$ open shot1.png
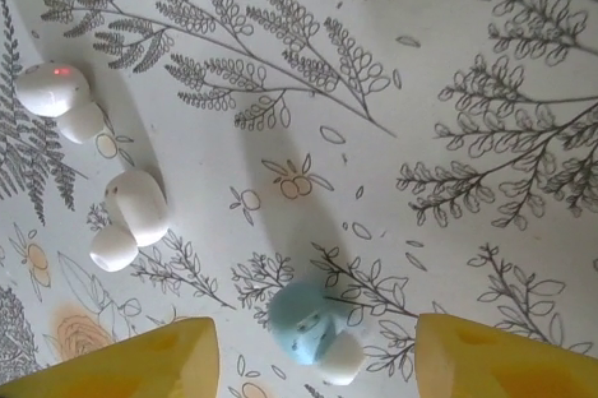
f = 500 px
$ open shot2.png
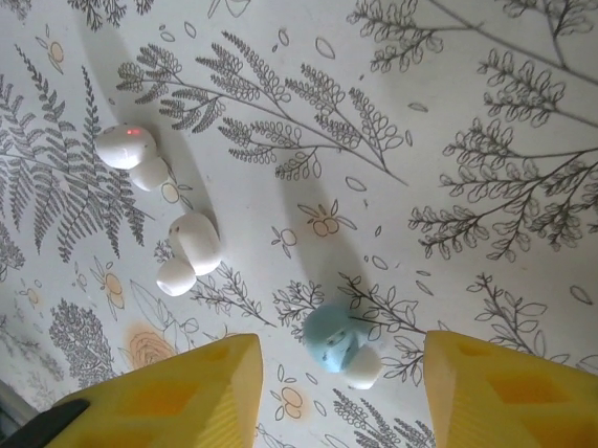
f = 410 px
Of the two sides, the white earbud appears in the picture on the left.
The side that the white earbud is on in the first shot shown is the left.
